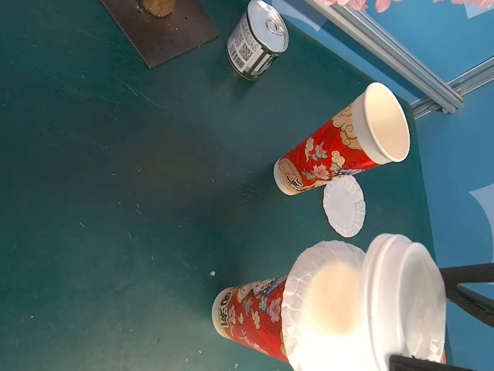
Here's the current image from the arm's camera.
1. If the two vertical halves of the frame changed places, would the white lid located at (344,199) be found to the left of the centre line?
yes
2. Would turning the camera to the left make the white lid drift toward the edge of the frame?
yes
